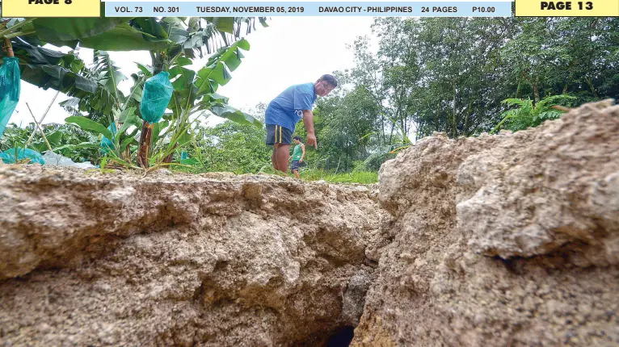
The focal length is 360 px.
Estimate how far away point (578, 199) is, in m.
1.35
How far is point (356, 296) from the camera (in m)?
2.24
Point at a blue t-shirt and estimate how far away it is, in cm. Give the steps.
Location: (290, 106)
Edge pixels: (267, 124), (313, 87)
Apparent span = √((313 - 267)² + (124 - 87)²) = 59 px
True span ≈ 71.2 cm
Depth = focal length × true span / apparent span = 360 × 71.2 / 59 = 434.4 cm
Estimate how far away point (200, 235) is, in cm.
195.4
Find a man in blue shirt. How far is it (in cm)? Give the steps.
Location: (292, 115)
Edge pixels: (271, 160), (322, 75)
Apparent span = √((322 - 271)² + (160 - 75)²) = 99 px
True span ≈ 120.3 cm
Depth = focal length × true span / apparent span = 360 × 120.3 / 99 = 437.5 cm
